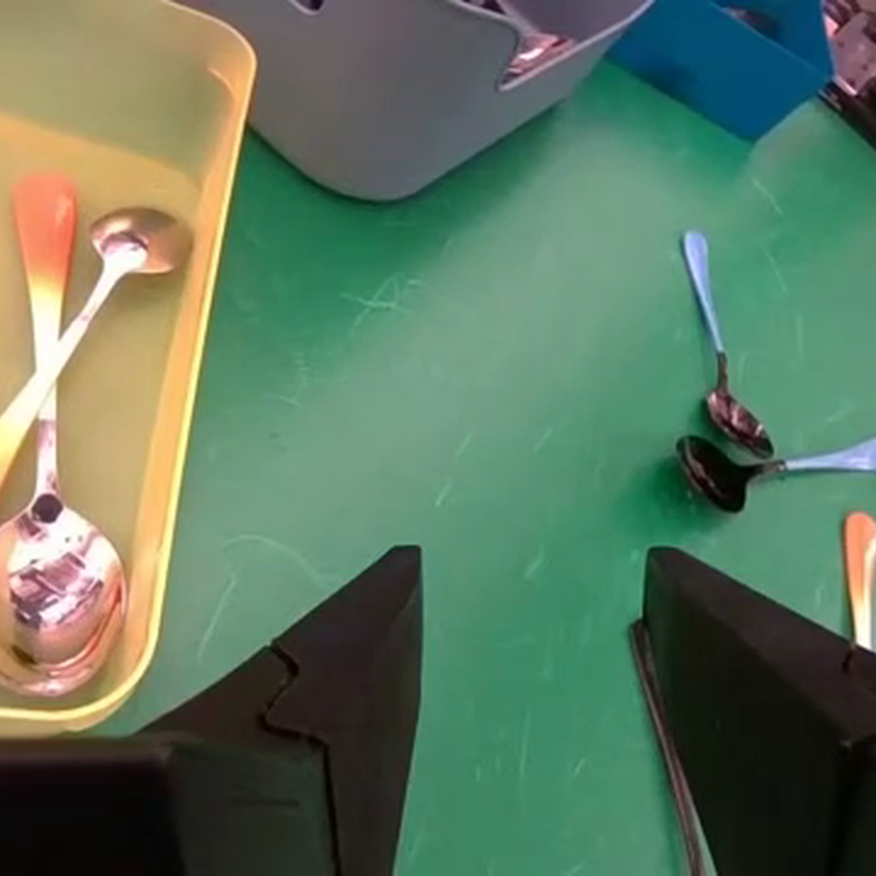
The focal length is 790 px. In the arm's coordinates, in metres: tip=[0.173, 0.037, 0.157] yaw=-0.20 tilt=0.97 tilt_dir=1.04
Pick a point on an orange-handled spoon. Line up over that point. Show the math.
Orange-handled spoon: at (144, 242)
Going straight down, the gripper lands at: (271, 763)
Offset right in the image ≈ -0.071 m
Offset up in the image ≈ 0.174 m
Image right, in the arm's axes = (cos(yaw), sin(yaw)) = (cos(-0.20), sin(-0.20)) = (0.980, -0.199)
Image up, in the arm's axes = (-sin(yaw), cos(yaw)) = (0.199, 0.980)
Move = offset right × image right + offset up × image up = -0.071 × (0.980, -0.199) + 0.174 × (0.199, 0.980) = (-0.035, 0.185) m
Goal = tip + move = (0.173, 0.037) + (-0.035, 0.185) = (0.138, 0.222) m
Distance to move = √((-0.035)² + 0.185²) = 0.188 m
Lined up already (within 0.02 m)? 0.188 ≥ 0.02, so no
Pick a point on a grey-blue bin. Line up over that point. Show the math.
Grey-blue bin: at (388, 98)
Going straight down, the gripper lands at: (271, 763)
Offset right in the image ≈ 0.002 m
Offset up in the image ≈ 0.234 m
Image right, in the arm's axes = (cos(yaw), sin(yaw)) = (cos(-0.20), sin(-0.20)) = (0.980, -0.199)
Image up, in the arm's axes = (-sin(yaw), cos(yaw)) = (0.199, 0.980)
Move = offset right × image right + offset up × image up = 0.002 × (0.980, -0.199) + 0.234 × (0.199, 0.980) = (0.049, 0.229) m
Goal = tip + move = (0.173, 0.037) + (0.049, 0.229) = (0.222, 0.266) m
Distance to move = √(0.049² + 0.229²) = 0.234 m
Lined up already (within 0.02 m)? 0.234 ≥ 0.02, so no
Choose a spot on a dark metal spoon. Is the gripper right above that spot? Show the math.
Dark metal spoon: at (733, 417)
Going straight down, the gripper lands at: (271, 763)
Offset right in the image ≈ 0.210 m
Offset up in the image ≈ 0.177 m
Image right, in the arm's axes = (cos(yaw), sin(yaw)) = (cos(-0.20), sin(-0.20)) = (0.980, -0.199)
Image up, in the arm's axes = (-sin(yaw), cos(yaw)) = (0.199, 0.980)
Move = offset right × image right + offset up × image up = 0.210 × (0.980, -0.199) + 0.177 × (0.199, 0.980) = (0.241, 0.132) m
Goal = tip + move = (0.173, 0.037) + (0.241, 0.132) = (0.414, 0.169) m
Distance to move = √(0.241² + 0.132²) = 0.275 m
Lined up (within 0.02 m)? 0.275 ≥ 0.02, so no
